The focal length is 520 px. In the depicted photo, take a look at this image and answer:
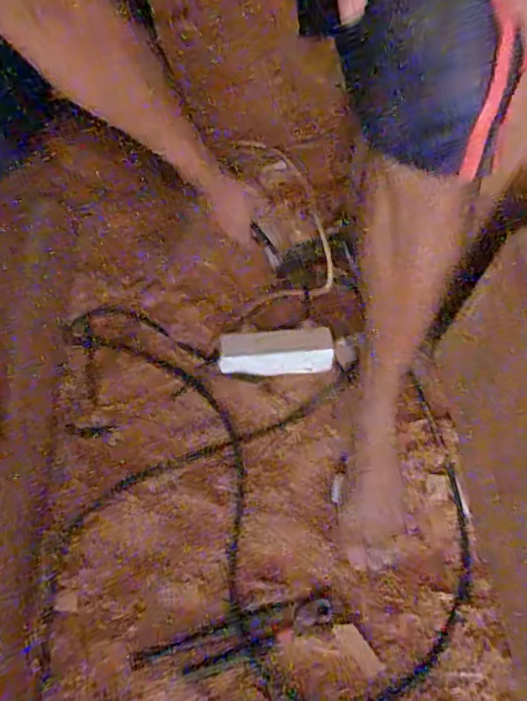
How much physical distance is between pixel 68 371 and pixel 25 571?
24.5 cm

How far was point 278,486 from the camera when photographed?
26.31 inches

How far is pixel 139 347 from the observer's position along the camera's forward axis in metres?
0.732

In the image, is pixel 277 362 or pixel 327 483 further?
pixel 277 362

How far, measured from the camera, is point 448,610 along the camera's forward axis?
0.594 meters

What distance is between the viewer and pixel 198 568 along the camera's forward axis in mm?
625

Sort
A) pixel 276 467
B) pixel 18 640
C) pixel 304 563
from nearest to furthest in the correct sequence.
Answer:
pixel 18 640 → pixel 304 563 → pixel 276 467

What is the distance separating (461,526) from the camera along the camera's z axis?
0.625m

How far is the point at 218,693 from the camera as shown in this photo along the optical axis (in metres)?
0.550

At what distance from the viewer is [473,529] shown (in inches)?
24.45

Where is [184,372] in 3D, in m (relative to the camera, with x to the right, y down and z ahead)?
(-0.110, 0.030, 0.722)

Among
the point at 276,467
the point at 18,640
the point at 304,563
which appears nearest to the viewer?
the point at 18,640

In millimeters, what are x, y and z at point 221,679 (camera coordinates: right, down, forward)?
(-46, 358, 556)

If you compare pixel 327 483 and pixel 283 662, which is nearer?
pixel 283 662

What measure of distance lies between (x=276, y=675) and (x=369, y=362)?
395mm

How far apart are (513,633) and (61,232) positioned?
0.728 metres

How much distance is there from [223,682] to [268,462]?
253mm

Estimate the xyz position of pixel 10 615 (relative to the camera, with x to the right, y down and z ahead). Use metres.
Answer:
(-0.264, 0.277, 0.535)

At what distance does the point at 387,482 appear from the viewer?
65.9 centimetres

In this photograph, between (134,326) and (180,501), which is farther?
(134,326)

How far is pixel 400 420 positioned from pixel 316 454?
119 millimetres

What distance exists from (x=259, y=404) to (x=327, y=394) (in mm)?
95

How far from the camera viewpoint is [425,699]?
552 mm
